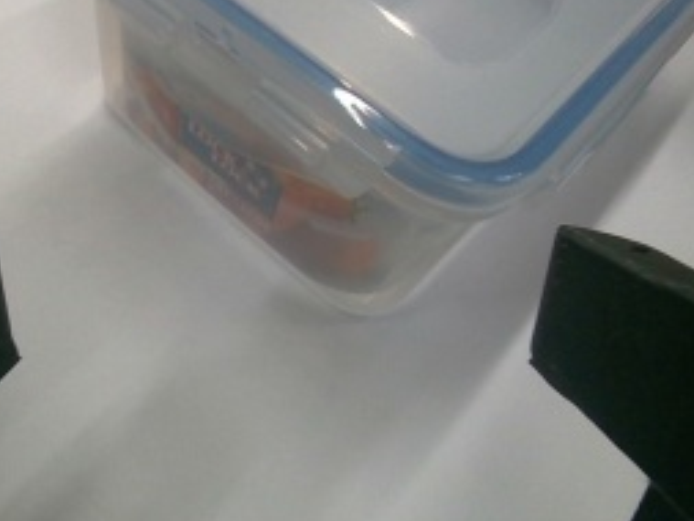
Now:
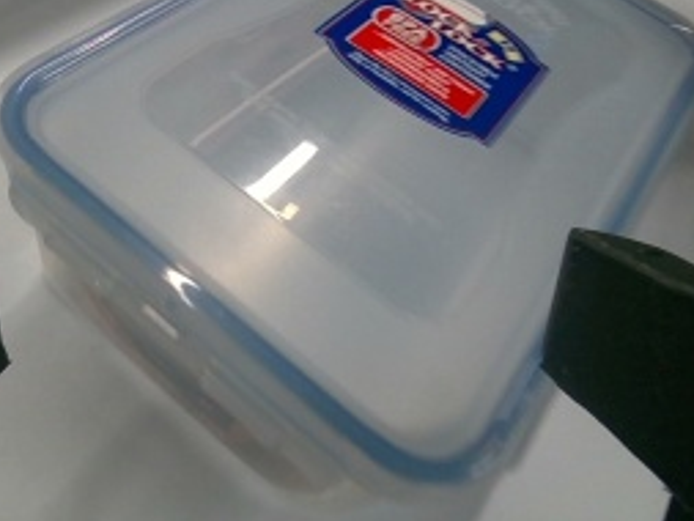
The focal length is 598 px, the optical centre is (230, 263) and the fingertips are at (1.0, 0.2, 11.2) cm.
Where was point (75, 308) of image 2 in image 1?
[132, 125]
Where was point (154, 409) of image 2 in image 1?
[207, 226]
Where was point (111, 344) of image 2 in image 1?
[164, 156]
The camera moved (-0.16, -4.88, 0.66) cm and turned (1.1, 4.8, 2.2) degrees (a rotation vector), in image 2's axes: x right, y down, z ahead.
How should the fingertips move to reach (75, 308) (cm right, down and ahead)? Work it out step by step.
Same point in image 1: (132, 125)
Lens distortion: small
With the camera's turn undone = (132, 125) rotated by (-1.1, -4.8, -2.2) degrees = (75, 140)
Shift in y = 140 - 308 = -168 px
Pixels from centre = 140 - 263 = -123 px
Depth = (focal length * move down - pixels from centre * move ahead) / shift = (598 * (-4.88) - (-123) * 0.66) / (-168) = (-2918.24 - (-81.18)) / (-168) = -2837.06 / (-168) = 16.9 cm
Right of the camera = (x - centre x) * depth / focal length = (75 - 230) * 16.9 / 598 = -4.4 cm
Down from the camera = (y - centre y) * depth / focal length = (308 - 263) * 16.9 / 598 = 1.3 cm
Offset = (right, down, depth) - fingertips = (-4.4, 1.3, 16.9) - (1.0, 0.2, 11.2) = (-5.4, 1.1, 5.7) cm
Between the fingers? no
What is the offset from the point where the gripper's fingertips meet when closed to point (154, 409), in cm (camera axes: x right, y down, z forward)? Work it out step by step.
Same point in image 1: (207, 226)
Lens distortion: small
With the camera's turn undone = (207, 226) rotated by (-1.1, -4.8, -2.2) degrees = (155, 239)
Shift in y = 239 - 409 = -170 px
Pixels from centre = 239 - 263 = -24 px
Depth = (focal length * move down - pixels from centre * move ahead) / shift = (598 * (-4.88) - (-24) * 0.66) / (-170) = (-2918.24 - (-15.84)) / (-170) = -2902.4 / (-170) = 17.1 cm
Right of the camera = (x - centre x) * depth / focal length = (154 - 230) * 17.1 / 598 = -2.2 cm
Down from the camera = (y - centre y) * depth / focal length = (409 - 263) * 17.1 / 598 = 4.2 cm
Offset = (right, down, depth) - fingertips = (-2.2, 4.2, 17.1) - (1.0, 0.2, 11.2) = (-3.2, 4.0, 5.9) cm
Between the fingers? no
